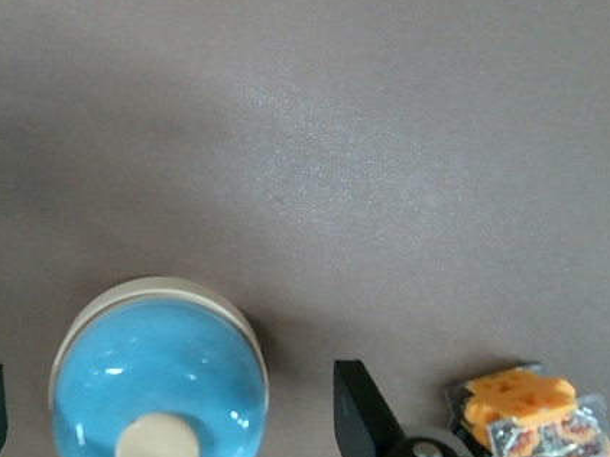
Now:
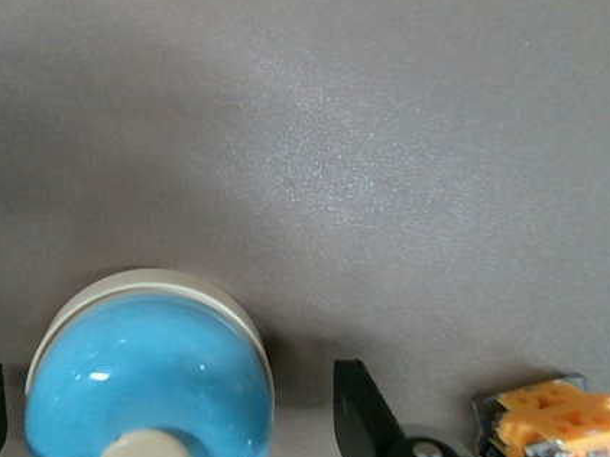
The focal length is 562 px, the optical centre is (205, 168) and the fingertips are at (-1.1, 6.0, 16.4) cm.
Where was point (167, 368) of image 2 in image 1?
[174, 363]
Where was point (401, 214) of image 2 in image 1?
[376, 224]
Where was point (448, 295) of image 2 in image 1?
[420, 295]
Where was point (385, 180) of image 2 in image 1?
[361, 194]
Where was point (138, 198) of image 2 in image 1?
[143, 214]
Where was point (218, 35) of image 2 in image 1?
[211, 70]
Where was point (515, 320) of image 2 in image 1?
[480, 315]
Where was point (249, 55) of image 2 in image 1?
[239, 88]
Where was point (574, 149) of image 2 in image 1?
[527, 163]
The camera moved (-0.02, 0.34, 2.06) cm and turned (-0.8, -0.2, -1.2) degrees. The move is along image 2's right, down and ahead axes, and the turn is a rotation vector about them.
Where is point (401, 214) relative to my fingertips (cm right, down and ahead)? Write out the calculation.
Match in image 1: (376, 224)
Lens distortion: small
Without the rotation = (376, 224) rotated by (0.8, 0.2, 1.2) degrees = (377, 220)
Shift in x = 377 - 401 = -24 px
Pixels from centre = 377 - 205 = 172 px
Depth = (focal length * move right - pixels from centre * move ahead) / shift = (562 * (-0.02) - 172 * 2.06) / (-24) = (-11.24 - 354.32) / (-24) = -365.56 / (-24) = 15.2 cm
Right of the camera = (x - centre x) * depth / focal length = (401 - 205) * 15.2 / 562 = 5.3 cm
Down from the camera = (y - centre y) * depth / focal length = (214 - 168) * 15.2 / 562 = 1.2 cm
Offset = (right, down, depth) - fingertips = (5.3, 1.2, 15.2) - (-1.1, 6.0, 16.4) = (6.4, -4.8, -1.2) cm
Between the fingers? no
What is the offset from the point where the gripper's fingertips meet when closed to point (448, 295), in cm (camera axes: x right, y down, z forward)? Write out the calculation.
Match in image 1: (420, 295)
Lens distortion: small
Without the rotation = (420, 295) rotated by (0.8, 0.2, 1.2) degrees = (419, 291)
Shift in x = 419 - 448 = -29 px
Pixels from centre = 419 - 205 = 214 px
Depth = (focal length * move right - pixels from centre * move ahead) / shift = (562 * (-0.02) - 214 * 2.06) / (-29) = (-11.24 - 440.84) / (-29) = -452.08 / (-29) = 15.6 cm
Right of the camera = (x - centre x) * depth / focal length = (448 - 205) * 15.6 / 562 = 6.7 cm
Down from the camera = (y - centre y) * depth / focal length = (295 - 168) * 15.6 / 562 = 3.5 cm
Offset = (right, down, depth) - fingertips = (6.7, 3.5, 15.6) - (-1.1, 6.0, 16.4) = (7.8, -2.5, -0.8) cm
Between the fingers? no
